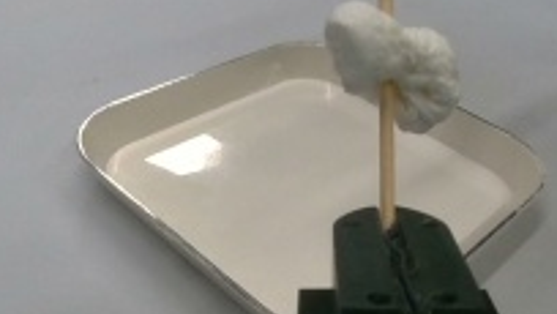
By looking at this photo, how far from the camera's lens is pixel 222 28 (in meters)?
0.367

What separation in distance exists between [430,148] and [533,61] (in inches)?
5.63

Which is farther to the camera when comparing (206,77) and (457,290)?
(206,77)

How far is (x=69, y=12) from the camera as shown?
36.5 centimetres

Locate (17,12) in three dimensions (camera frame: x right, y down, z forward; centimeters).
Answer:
(-14.8, -8.1, 35.9)

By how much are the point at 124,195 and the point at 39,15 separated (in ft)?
0.641

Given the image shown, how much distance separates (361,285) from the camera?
82mm

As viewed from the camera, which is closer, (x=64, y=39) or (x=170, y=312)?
(x=170, y=312)

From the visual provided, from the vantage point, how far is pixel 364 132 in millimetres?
281

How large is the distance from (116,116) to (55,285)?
8.1 centimetres

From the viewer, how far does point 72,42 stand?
33.3 cm

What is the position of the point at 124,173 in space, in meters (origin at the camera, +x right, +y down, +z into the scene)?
(-0.061, 0.007, 0.241)

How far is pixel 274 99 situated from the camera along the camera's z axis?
0.297m

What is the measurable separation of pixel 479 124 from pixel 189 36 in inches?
6.88

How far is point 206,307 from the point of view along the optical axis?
190 mm

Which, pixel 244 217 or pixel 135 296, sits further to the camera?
pixel 244 217

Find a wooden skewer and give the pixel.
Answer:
[386,154]

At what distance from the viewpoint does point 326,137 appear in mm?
274
